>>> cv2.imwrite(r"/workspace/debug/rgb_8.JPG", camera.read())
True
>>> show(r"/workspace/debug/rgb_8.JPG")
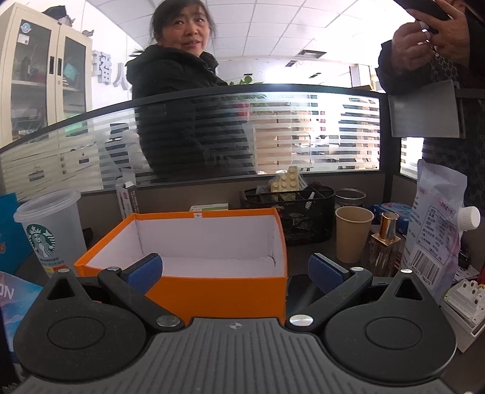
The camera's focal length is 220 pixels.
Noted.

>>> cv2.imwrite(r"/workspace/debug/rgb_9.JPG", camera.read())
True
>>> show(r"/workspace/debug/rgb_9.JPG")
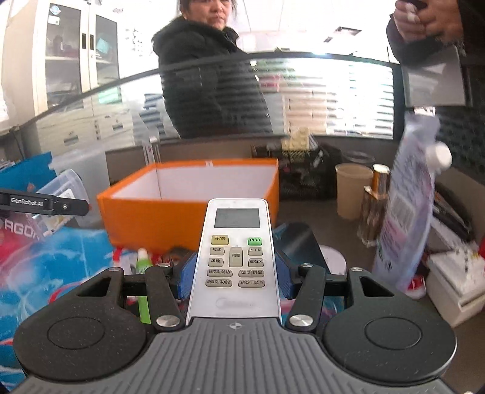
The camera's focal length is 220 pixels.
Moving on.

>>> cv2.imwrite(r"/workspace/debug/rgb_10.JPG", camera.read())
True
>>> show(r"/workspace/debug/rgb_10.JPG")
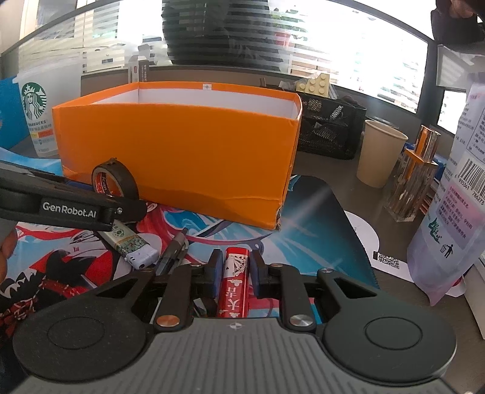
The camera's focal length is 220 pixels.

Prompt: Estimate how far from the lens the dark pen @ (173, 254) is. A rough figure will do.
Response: About 17 cm.

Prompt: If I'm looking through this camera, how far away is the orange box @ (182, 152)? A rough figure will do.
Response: About 18 cm.

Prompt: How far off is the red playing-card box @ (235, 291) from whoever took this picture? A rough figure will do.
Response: About 12 cm.

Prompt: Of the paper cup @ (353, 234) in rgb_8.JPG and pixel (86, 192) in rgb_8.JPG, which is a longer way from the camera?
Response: Pixel (86, 192) in rgb_8.JPG.

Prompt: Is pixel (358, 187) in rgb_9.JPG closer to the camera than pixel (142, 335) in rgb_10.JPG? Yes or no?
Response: No.

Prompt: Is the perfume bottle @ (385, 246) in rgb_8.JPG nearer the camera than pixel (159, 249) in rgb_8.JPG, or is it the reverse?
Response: The perfume bottle @ (385, 246) in rgb_8.JPG.

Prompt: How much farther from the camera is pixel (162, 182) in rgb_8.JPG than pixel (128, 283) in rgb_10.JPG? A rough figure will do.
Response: 48 cm.

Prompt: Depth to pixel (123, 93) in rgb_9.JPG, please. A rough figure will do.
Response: About 57 cm.

